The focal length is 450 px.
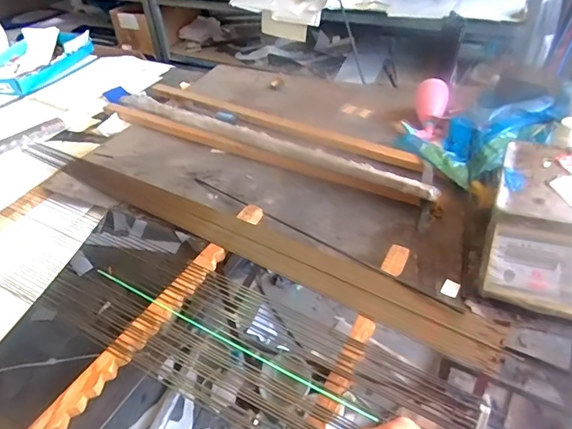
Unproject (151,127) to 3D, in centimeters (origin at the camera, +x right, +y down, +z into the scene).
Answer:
(-36.1, -23.3, 121.1)

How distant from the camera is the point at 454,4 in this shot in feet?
5.273

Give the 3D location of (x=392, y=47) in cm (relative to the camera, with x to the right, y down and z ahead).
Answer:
(45.0, -70.7, 190.7)

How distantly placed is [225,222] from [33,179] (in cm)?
54.2

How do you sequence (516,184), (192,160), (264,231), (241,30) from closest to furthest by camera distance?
1. (516,184)
2. (264,231)
3. (192,160)
4. (241,30)

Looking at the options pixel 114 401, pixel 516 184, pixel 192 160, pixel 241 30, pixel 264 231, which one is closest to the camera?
pixel 516 184

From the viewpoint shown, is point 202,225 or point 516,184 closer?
point 516,184

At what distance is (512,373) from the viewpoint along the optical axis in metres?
1.407

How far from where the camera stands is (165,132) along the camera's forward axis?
118.6 centimetres

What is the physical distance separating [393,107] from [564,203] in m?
0.591

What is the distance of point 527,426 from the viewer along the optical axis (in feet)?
4.163

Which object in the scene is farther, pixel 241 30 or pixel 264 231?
pixel 241 30

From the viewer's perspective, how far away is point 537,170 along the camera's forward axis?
0.773 metres

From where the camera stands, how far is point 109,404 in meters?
1.360

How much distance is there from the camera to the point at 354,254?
81.3 cm

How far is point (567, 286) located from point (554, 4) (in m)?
1.173

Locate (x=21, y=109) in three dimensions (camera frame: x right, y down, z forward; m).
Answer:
(-0.808, -0.321, 1.381)

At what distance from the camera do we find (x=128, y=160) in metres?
1.109

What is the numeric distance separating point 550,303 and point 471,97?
617 millimetres

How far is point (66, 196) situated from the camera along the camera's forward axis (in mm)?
1000

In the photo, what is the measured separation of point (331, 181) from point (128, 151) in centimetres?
53.2

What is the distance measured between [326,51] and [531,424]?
5.425ft
